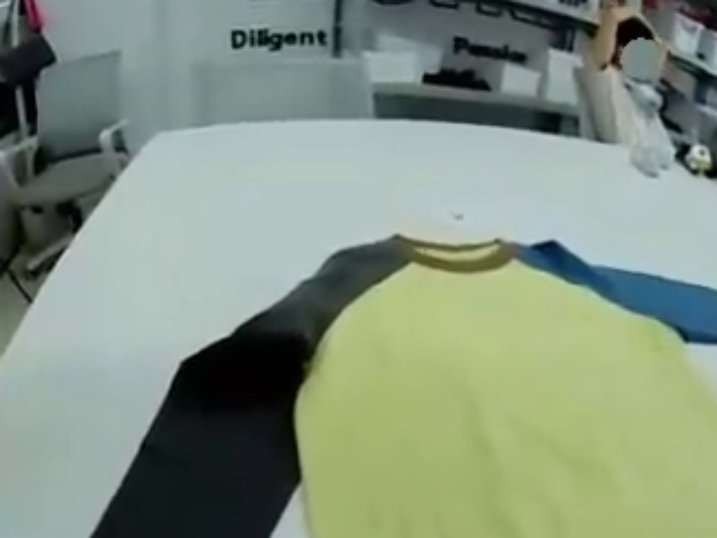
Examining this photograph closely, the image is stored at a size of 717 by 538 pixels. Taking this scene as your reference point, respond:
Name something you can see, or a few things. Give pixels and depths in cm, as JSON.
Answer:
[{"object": "grey chair", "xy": [67, 146], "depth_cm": 185.2}, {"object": "white table", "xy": [199, 223], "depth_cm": 54.1}]

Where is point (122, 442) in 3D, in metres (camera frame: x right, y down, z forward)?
(-0.153, 0.105, 0.258)

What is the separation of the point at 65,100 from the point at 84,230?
1780 millimetres

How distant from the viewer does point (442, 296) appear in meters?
0.41

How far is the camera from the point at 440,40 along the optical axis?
260.8 cm

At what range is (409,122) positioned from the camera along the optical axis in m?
1.09

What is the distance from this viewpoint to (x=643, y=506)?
223mm

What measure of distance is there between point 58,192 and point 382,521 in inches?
75.51

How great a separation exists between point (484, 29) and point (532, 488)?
298.1 centimetres

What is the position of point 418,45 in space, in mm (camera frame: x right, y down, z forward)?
(305, -1205, 2285)

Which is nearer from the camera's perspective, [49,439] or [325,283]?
[49,439]

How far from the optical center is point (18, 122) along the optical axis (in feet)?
6.09

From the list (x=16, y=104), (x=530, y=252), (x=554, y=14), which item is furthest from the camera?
(x=554, y=14)

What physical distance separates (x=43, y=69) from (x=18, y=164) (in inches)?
19.59

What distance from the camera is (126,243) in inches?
19.62

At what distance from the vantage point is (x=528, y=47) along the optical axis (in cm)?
272.2

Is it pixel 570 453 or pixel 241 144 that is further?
pixel 241 144

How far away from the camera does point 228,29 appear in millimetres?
2324
